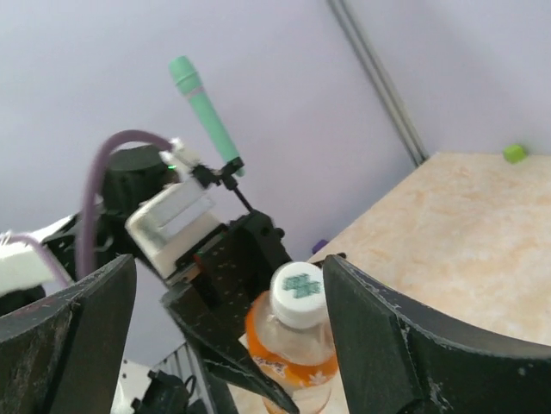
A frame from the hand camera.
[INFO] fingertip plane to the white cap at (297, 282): 0.015 m.
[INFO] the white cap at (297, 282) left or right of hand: Right.
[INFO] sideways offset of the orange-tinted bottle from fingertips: Right: 0.033 m.
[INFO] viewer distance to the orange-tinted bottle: 0.207 m.
